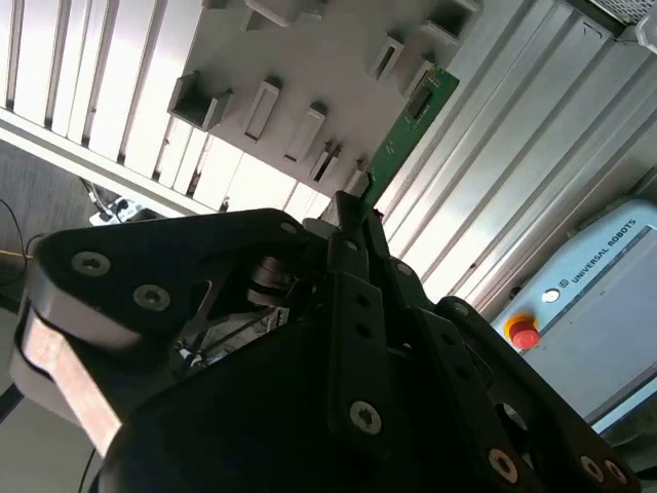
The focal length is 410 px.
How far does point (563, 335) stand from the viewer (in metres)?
0.451

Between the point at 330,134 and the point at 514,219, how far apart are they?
21.3 cm

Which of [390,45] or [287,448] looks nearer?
[287,448]

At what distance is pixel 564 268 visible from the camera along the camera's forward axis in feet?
1.329

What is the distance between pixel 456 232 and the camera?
0.439 metres

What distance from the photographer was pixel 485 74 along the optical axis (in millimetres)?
360

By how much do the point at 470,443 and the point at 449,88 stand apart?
0.390 feet

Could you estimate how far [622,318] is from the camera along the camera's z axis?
17.28 inches

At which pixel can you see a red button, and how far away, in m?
(525, 334), 0.423 m

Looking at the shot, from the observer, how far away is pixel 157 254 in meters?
0.085

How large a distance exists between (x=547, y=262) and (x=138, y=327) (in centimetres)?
42.9

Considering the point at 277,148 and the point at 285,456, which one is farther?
the point at 277,148

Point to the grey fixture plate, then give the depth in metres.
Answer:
(308, 63), 0.362 metres

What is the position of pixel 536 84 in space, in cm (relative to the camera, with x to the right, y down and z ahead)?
(18.7, -14.2, 36.0)

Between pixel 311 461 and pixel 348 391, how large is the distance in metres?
0.012

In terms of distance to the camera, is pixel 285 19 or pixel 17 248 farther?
pixel 17 248

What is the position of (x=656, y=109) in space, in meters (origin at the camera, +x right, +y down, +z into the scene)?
(0.296, -0.120, 0.361)

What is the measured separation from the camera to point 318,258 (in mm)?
122

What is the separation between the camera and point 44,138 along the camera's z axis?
42.6 cm
